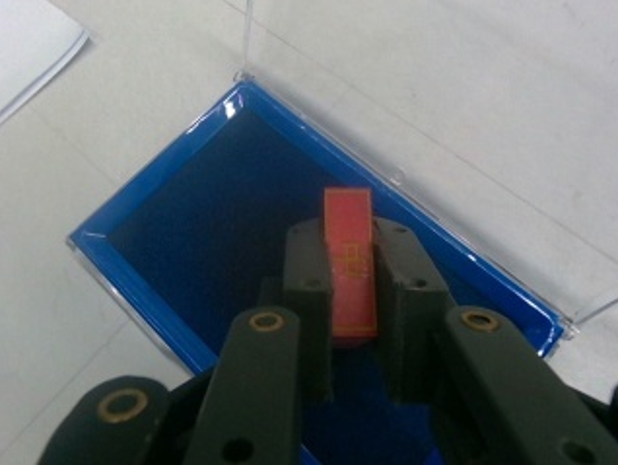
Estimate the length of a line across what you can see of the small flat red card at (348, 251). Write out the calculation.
Actual size: about 3.7 cm
Opposite edges: (347, 187), (351, 342)
Size in pixels = sqrt((351 - 347)^2 + (342 - 187)^2) = 155 px
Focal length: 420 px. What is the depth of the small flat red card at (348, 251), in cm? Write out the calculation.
Depth = focal length * actual size / size in pixels = 420 * 3.7 / 155 = 10.0 cm
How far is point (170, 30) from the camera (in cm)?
18.4
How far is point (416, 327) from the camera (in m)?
0.076
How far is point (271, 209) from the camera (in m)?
0.138
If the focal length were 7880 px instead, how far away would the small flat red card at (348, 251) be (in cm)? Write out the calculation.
Depth = focal length * actual size / size in pixels = 7880 * 3.7 / 155 = 188.1 cm
